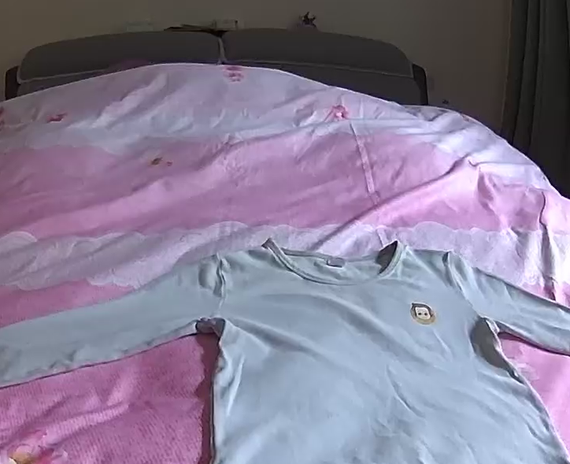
1. Let me know the depth of the spot at x=494, y=7. I need it in inches.
91.8
2. What's farther from the viewpoint: the spot at x=411, y=74 or the spot at x=226, y=88?
spot at x=411, y=74
3. what is distance between the spot at x=140, y=345 and the spot at x=62, y=184
I need it in inches.
16.7
4. distance camera the spot at x=140, y=345
I need it in inches.
17.6
5. What's farther from the viewpoint: the spot at x=501, y=127 or the spot at x=362, y=171?
spot at x=501, y=127
